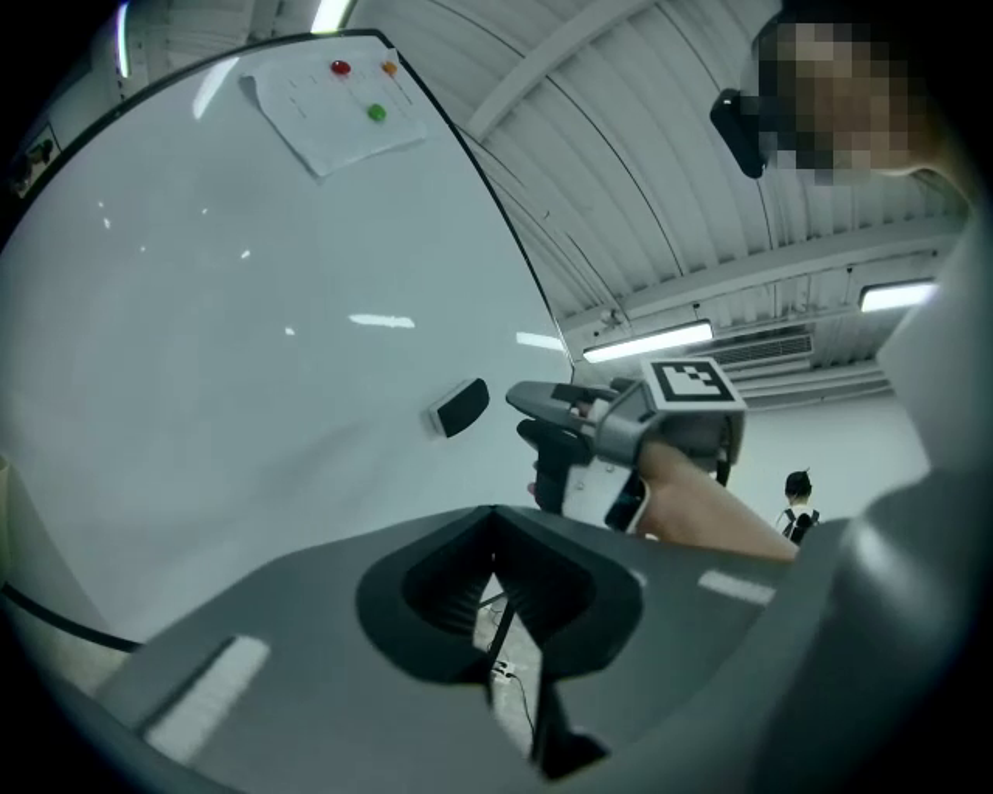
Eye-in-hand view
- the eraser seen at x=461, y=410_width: 5.9 centimeters
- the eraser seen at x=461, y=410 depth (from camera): 34.6 centimeters
